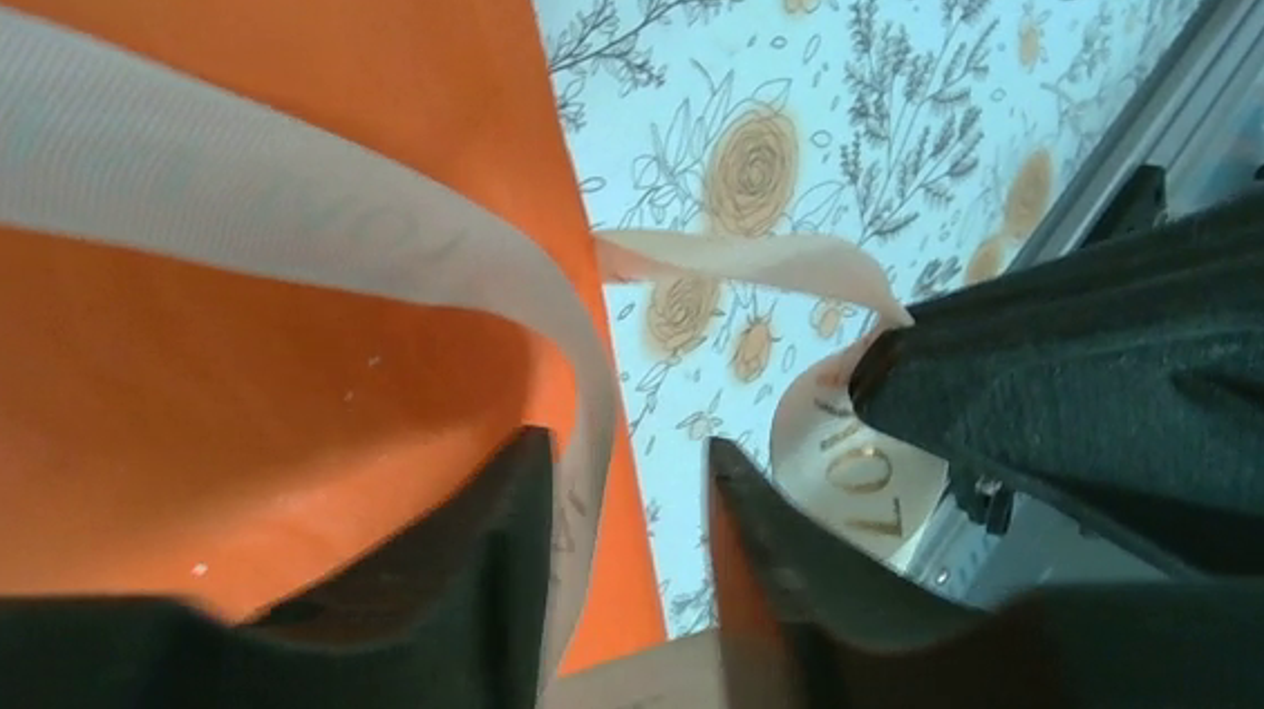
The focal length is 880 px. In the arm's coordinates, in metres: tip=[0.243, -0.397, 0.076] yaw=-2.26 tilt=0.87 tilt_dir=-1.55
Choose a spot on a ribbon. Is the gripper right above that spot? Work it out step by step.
Ribbon: at (249, 204)
Where the gripper would land: (535, 401)
Error right in the picture ≈ -0.046 m
Error up in the picture ≈ 0.043 m
Picture right, in the arm's axes = (cos(yaw), sin(yaw)) = (cos(-2.26), sin(-2.26)) = (-0.636, -0.772)
Picture up, in the arm's axes = (-sin(yaw), cos(yaw)) = (0.772, -0.636)
Move = error right × picture right + error up × picture up = -0.046 × (-0.636, -0.772) + 0.043 × (0.772, -0.636) = (0.062, 0.008) m
Target = tip + move = (0.243, -0.397) + (0.062, 0.008) = (0.305, -0.389) m
Distance to move = √(0.062² + 0.008²) = 0.063 m
Lined up (within 0.02 m)? 0.063 ≥ 0.02, so no
